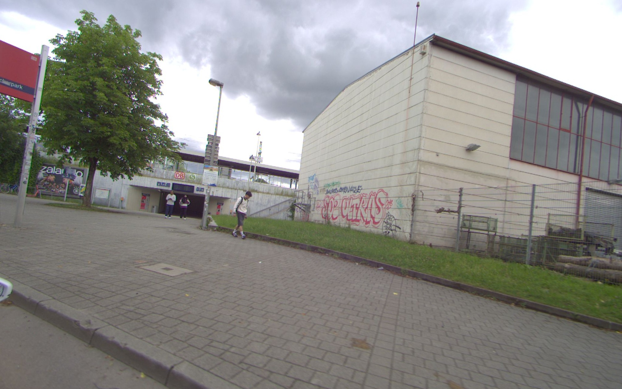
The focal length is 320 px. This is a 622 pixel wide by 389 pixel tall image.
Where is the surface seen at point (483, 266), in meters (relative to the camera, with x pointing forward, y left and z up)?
(8.03, -4.29, -1.53)

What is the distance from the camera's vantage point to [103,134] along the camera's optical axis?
16998 mm

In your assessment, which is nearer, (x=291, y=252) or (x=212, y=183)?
(x=291, y=252)

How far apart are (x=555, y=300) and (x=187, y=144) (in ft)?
63.9

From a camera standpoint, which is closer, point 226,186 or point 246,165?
point 226,186

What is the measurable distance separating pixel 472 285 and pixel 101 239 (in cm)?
796

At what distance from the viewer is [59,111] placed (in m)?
14.8

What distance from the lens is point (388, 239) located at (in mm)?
13234

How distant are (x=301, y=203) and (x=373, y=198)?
13.1 m

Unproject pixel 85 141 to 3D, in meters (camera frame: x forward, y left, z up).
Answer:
(17.07, 12.15, 3.17)

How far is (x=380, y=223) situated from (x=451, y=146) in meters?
4.70

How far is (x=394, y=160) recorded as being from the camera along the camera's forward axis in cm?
1543

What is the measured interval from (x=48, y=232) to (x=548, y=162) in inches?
792

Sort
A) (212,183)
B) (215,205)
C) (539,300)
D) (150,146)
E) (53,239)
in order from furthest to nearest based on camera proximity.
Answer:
(215,205)
(150,146)
(212,183)
(53,239)
(539,300)

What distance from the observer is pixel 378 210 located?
1633 cm

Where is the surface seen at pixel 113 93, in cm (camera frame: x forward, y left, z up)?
(1677, 1041, 555)

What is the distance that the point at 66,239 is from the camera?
653 centimetres

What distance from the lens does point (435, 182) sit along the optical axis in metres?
14.0

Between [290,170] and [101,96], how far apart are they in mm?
35544

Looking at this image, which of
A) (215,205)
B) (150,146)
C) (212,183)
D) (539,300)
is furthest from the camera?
(215,205)

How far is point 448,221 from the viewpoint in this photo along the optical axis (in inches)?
559

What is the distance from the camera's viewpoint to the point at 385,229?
50.8 ft

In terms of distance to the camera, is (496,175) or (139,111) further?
(139,111)
